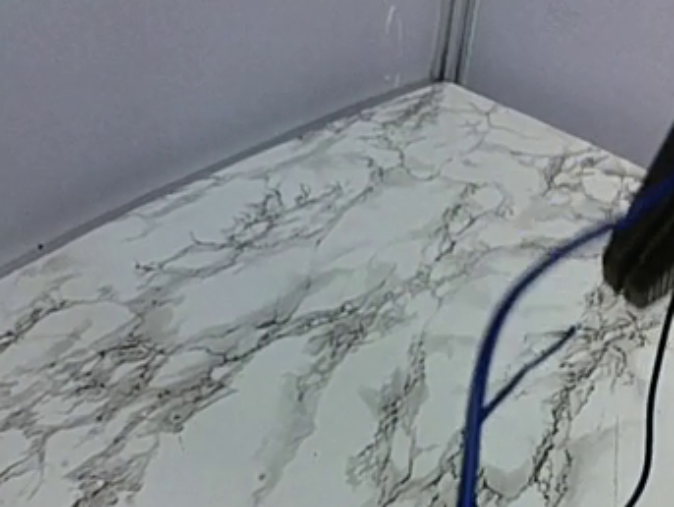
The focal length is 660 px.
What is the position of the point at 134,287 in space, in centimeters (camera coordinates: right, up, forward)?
(-15.1, -2.4, 47.8)

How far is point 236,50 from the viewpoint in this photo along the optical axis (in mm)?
600

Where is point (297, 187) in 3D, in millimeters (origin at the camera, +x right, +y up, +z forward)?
(-35, 58, 586)

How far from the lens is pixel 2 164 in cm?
48.3

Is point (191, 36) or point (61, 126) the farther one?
point (191, 36)

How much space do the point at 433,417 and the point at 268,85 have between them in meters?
0.396

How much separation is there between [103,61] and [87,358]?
240 millimetres

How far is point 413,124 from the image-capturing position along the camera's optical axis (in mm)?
691

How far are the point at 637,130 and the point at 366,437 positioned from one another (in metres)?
0.511

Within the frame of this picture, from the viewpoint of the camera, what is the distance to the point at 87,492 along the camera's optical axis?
0.342 meters

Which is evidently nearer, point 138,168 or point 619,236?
point 619,236

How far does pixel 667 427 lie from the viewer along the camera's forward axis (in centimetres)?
37.3

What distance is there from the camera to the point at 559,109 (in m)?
0.754

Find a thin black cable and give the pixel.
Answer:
(647, 450)

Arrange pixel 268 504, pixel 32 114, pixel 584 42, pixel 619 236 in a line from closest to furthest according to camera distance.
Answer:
pixel 619 236, pixel 268 504, pixel 32 114, pixel 584 42

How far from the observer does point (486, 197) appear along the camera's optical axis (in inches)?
22.85

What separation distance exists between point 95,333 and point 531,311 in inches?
12.22

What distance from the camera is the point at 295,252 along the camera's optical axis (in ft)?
1.686
